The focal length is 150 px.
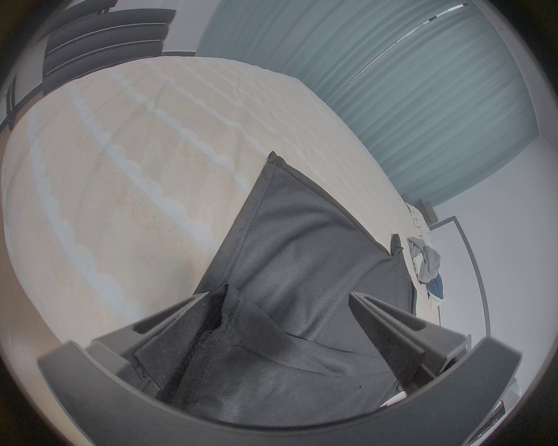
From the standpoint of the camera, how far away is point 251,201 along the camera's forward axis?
15.8cm

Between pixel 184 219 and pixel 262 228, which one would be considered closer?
pixel 184 219

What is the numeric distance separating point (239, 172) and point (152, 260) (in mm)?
126

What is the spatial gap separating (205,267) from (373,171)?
0.907 metres

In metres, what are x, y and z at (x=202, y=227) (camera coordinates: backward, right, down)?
(-0.119, -0.064, 0.004)

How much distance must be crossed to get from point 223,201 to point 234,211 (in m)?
0.015

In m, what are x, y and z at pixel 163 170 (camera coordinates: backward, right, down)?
(-0.115, -0.107, -0.049)

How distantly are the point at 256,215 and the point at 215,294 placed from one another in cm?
8.6

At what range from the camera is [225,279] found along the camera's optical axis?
0.363 feet

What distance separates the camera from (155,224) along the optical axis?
9.7 centimetres

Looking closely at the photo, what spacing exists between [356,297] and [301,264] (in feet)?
0.259

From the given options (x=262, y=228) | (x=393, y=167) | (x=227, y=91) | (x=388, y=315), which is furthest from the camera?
(x=393, y=167)

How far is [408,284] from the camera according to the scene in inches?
14.54

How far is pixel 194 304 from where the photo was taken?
71 millimetres

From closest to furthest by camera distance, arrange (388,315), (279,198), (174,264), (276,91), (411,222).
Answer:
1. (388,315)
2. (174,264)
3. (279,198)
4. (276,91)
5. (411,222)

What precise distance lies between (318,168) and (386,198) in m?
0.569

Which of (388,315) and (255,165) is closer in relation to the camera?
(388,315)

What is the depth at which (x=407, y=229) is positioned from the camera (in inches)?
28.18

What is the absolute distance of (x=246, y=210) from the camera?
0.151 m

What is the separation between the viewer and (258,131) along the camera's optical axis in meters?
0.230

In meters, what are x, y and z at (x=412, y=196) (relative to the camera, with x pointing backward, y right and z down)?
(-1.429, 1.623, -0.321)

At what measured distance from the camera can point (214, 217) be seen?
0.130 m

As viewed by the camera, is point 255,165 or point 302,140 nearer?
point 255,165
